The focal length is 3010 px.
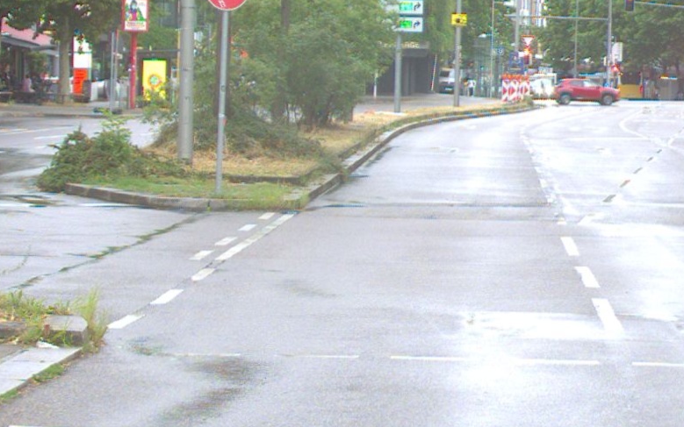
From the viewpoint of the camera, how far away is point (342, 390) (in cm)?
1585

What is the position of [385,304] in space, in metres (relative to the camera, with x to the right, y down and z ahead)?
(0.32, 0.67, 22.22)

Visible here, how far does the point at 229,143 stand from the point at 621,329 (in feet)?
97.1

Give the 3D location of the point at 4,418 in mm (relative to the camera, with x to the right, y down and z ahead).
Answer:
(-1560, 943, 14079)

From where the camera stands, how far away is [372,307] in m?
22.1

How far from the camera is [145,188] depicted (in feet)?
133

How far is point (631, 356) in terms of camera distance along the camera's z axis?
723 inches

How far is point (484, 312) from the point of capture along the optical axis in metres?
21.4

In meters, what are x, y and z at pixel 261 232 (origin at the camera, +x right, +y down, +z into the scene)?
(-0.87, 0.21, 32.75)

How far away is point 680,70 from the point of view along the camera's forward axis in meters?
42.8

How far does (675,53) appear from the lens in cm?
4270

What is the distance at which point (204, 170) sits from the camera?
43.2 meters

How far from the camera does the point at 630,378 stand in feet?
54.9
